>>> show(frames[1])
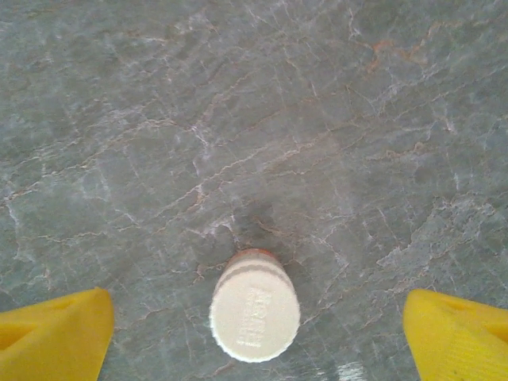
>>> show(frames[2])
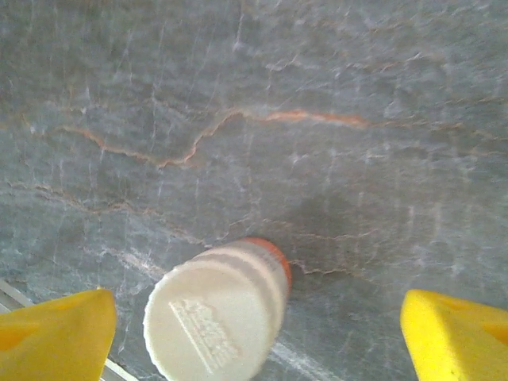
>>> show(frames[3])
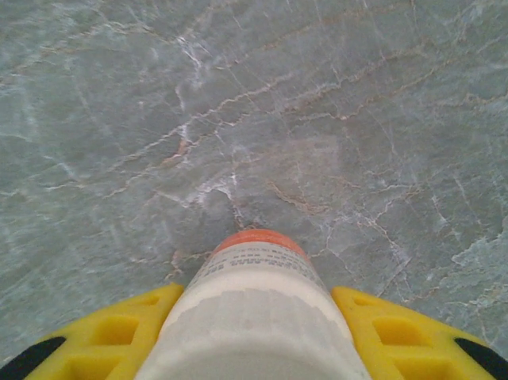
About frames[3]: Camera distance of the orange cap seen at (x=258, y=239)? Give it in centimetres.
9.7
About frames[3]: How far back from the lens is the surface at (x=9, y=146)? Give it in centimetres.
13.7
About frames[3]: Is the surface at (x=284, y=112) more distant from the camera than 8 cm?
yes
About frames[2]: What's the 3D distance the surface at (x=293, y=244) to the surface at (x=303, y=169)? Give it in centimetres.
4.2
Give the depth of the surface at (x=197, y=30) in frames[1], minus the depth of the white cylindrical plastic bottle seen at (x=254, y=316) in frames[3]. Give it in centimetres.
18.1
